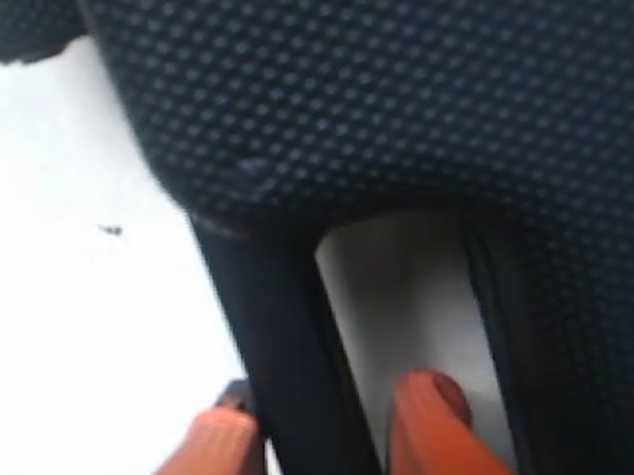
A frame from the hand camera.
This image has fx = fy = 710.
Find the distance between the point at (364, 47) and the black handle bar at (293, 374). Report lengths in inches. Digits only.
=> 2
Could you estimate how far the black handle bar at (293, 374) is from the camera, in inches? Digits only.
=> 4
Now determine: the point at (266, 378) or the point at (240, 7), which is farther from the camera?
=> point at (266, 378)
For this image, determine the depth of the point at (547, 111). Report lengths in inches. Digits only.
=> 3
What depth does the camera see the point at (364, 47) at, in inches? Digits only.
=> 3
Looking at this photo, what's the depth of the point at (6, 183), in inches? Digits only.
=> 5
